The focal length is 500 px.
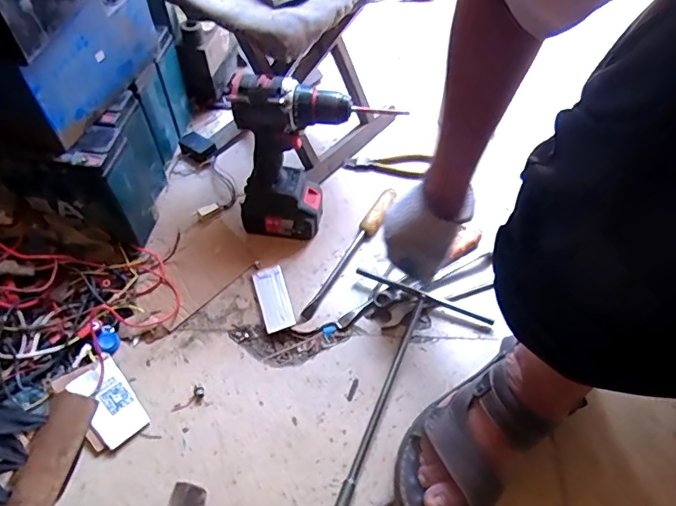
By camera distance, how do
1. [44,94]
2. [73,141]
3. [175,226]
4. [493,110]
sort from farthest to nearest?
[175,226] > [73,141] > [44,94] > [493,110]

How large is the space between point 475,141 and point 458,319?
0.851ft

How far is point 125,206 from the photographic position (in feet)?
2.229

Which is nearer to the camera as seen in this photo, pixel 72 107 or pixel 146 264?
pixel 72 107

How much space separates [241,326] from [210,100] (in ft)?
1.566

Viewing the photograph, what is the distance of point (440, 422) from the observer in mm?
545

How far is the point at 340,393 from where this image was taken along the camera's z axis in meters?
0.615

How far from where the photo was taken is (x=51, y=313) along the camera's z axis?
0.652m

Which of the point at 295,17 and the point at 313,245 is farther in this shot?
the point at 313,245

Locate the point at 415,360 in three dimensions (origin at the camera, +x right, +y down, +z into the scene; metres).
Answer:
(0.101, 0.139, 0.641)

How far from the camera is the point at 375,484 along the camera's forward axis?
21.80 inches

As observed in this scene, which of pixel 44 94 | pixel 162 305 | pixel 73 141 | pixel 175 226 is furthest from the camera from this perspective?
pixel 175 226

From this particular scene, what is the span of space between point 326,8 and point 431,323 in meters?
0.424

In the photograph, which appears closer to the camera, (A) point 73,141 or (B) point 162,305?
(A) point 73,141

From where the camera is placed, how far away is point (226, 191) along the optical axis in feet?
2.699

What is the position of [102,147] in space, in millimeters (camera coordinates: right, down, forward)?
(-290, -130, 620)

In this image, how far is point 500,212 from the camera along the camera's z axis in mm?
811

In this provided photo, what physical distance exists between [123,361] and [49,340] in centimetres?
9.3

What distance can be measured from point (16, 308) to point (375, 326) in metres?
0.456

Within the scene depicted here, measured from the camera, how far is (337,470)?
0.564 meters

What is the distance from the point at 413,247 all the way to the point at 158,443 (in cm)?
37.5

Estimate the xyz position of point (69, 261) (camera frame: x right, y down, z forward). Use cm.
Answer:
(-35.3, 1.2, 66.3)

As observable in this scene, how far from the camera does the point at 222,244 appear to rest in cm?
74.3
